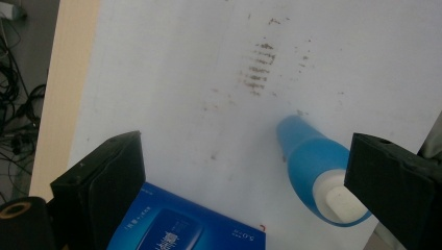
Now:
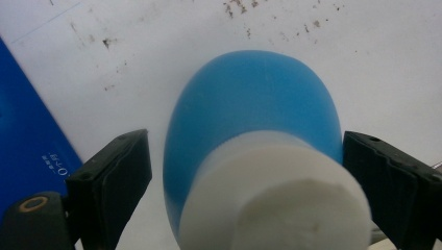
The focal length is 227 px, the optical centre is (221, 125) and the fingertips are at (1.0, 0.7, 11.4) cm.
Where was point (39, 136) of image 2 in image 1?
[222, 225]
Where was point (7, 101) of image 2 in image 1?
[199, 218]
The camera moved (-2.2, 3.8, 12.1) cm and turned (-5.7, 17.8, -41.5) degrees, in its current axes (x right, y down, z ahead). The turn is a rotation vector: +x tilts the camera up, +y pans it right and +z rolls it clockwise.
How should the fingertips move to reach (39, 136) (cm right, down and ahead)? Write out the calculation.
In image 1: (222, 225)
Lens distortion: small
Without the rotation = (222, 225) rotated by (5.7, -17.8, 41.5) degrees = (92, 158)
Shift in x = 92 - 39 = 53 px
Pixels from centre = 92 - 221 = -129 px
Depth = (focal length * move right - pixels from centre * move ahead) / shift = (227 * (-2.2) - (-129) * 12.1) / 53 = (-499.4 - (-1560.9)) / 53 = 1061.5 / 53 = 20.0 cm
Right of the camera: about -16.2 cm
Down from the camera: about 1.0 cm
Offset = (right, down, depth) - fingertips = (-16.2, 1.0, 20.0) - (1.0, 0.7, 11.4) = (-17.2, 0.3, 8.6) cm
Between the fingers? no
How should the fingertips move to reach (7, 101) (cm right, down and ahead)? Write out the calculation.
In image 1: (199, 218)
Lens distortion: small
Without the rotation = (199, 218) rotated by (5.7, -17.8, 41.5) degrees = (75, 137)
Shift in x = 75 - 7 = 68 px
Pixels from centre = 75 - 221 = -146 px
Depth = (focal length * move right - pixels from centre * move ahead) / shift = (227 * (-2.2) - (-146) * 12.1) / 68 = (-499.4 - (-1766.6)) / 68 = 1267.2 / 68 = 18.6 cm
Right of the camera: about -17.7 cm
Down from the camera: about -2.0 cm
Offset = (right, down, depth) - fingertips = (-17.7, -2.0, 18.6) - (1.0, 0.7, 11.4) = (-18.7, -2.7, 7.2) cm
Between the fingers? no
